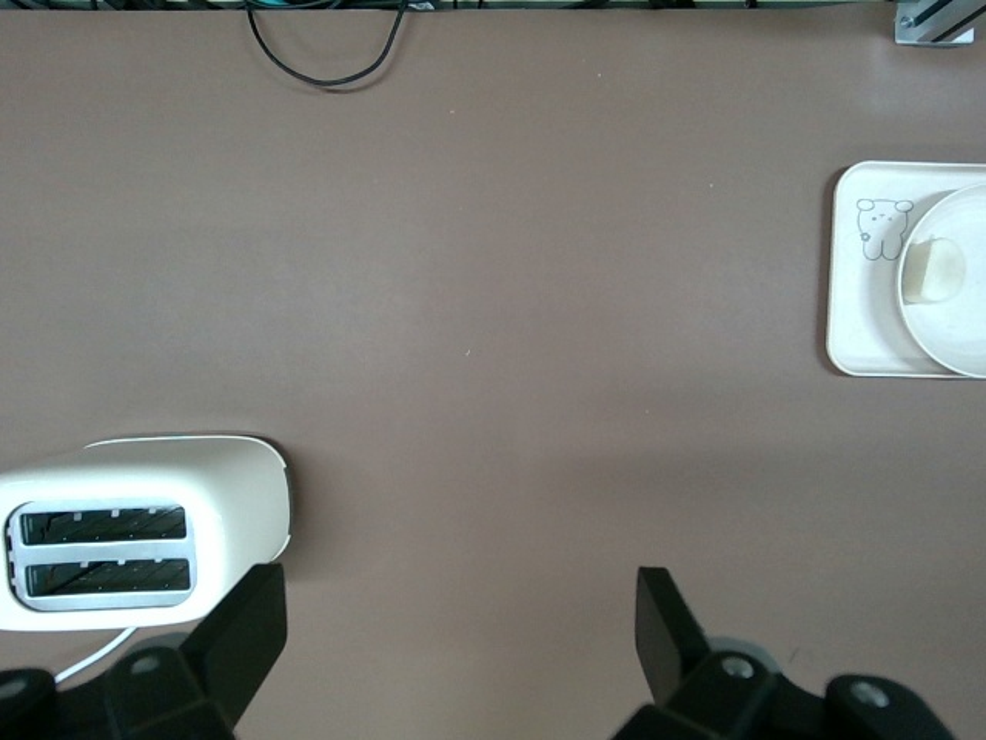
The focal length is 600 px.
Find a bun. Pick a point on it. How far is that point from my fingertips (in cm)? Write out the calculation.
Where the fingertips would meet: pixel (460, 602), depth ≈ 16.4 cm
Bun: pixel (931, 273), depth ≈ 62.0 cm
Ahead = object depth - fingertip depth = 62.0 - 16.4 = 45.6 cm
Right of the fingertips ≈ 46.4 cm
Down from the fingertips ≈ -17.0 cm
Total distance = sqrt(ahead^2 + right^2 + down^2) = sqrt(45.6^2 + 46.4^2 + (-17.0)^2) = 67.2 cm
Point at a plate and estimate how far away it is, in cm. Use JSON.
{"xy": [957, 318], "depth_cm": 62.3}
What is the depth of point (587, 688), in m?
0.642
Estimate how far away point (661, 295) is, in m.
0.621
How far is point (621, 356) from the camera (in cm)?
62.3
